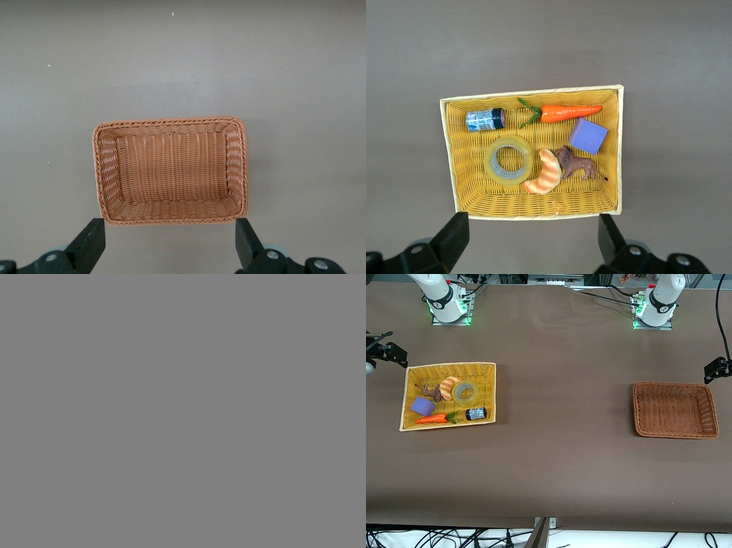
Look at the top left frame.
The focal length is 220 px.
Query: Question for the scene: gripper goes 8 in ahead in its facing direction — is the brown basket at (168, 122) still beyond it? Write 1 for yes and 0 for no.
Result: 1
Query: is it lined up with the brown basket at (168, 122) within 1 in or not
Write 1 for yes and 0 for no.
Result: 0
